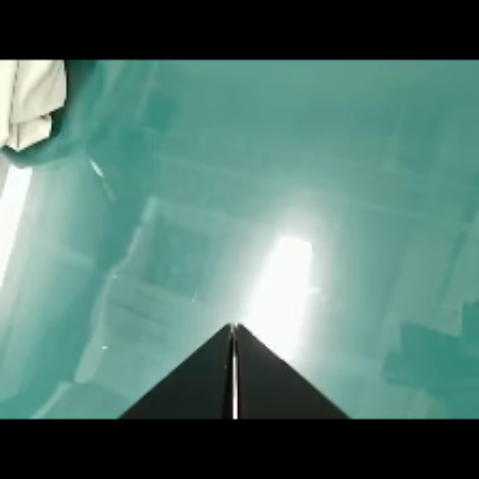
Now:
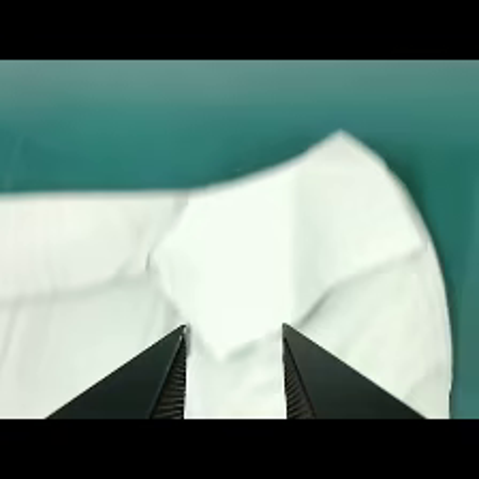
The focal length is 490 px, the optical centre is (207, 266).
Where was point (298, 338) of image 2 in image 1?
on the gripper
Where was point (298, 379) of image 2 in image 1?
on the gripper
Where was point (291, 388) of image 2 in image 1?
on the gripper
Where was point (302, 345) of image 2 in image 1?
on the gripper
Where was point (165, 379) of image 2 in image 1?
on the gripper
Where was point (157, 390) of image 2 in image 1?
on the gripper
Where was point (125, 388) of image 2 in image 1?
on the gripper
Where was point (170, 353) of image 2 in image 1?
on the gripper
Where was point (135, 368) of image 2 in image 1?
on the gripper
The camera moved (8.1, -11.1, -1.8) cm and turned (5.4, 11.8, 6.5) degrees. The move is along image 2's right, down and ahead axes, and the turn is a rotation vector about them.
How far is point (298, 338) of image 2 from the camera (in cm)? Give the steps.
Match in image 1: it moves with the camera, so can't triangulate
Estimated depth ≈ 15.8 cm
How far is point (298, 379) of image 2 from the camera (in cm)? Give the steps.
Match in image 1: it moves with the camera, so can't triangulate
Estimated depth ≈ 13.8 cm
